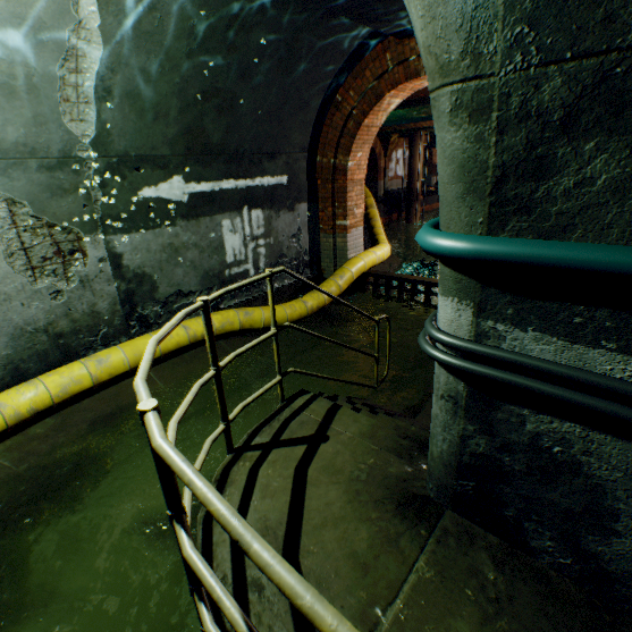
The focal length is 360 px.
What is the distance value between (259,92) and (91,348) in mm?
4513

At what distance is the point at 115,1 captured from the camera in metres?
3.47

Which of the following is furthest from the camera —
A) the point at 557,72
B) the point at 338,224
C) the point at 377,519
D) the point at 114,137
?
the point at 338,224

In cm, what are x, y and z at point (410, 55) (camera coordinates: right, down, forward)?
(149, -413, 587)

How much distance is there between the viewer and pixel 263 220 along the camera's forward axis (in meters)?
6.87

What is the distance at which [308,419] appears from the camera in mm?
3094

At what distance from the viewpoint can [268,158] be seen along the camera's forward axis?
6.53 m

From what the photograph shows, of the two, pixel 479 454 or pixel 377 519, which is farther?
pixel 377 519

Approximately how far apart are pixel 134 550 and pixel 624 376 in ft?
12.1

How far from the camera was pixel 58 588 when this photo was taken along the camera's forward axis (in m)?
2.81

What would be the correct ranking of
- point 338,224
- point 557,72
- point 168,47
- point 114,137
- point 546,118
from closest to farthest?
point 557,72 → point 546,118 → point 168,47 → point 114,137 → point 338,224

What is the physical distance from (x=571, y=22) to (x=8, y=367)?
5.48m

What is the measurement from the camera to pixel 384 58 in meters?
6.12

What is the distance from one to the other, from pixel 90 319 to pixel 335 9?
5.05 m

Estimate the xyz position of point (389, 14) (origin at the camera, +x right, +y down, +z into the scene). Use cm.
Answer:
(95, -391, 480)

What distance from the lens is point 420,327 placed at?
7084 mm

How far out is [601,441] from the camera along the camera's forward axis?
1543 millimetres

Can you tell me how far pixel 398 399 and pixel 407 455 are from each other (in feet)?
6.81

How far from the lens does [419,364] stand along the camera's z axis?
5.52 m

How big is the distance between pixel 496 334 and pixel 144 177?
4.98m

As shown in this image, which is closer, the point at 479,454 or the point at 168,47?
the point at 479,454

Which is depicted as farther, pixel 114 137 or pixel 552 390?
pixel 114 137

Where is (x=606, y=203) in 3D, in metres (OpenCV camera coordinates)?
(0.98, -0.38, 1.26)
